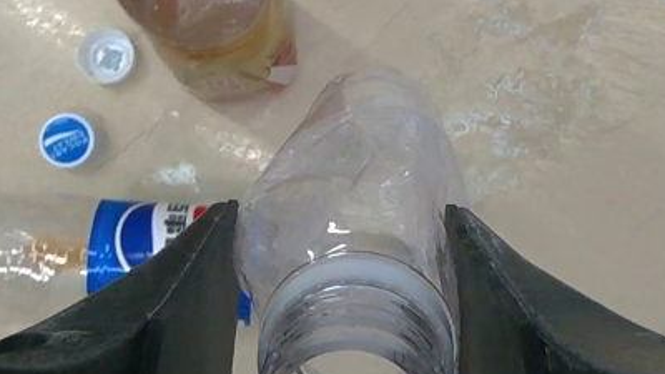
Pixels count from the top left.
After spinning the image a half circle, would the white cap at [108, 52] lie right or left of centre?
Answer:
right
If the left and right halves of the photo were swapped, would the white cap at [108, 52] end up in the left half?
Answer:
no
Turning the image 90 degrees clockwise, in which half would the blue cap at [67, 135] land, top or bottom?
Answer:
top
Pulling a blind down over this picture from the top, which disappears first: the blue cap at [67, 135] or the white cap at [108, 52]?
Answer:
the white cap
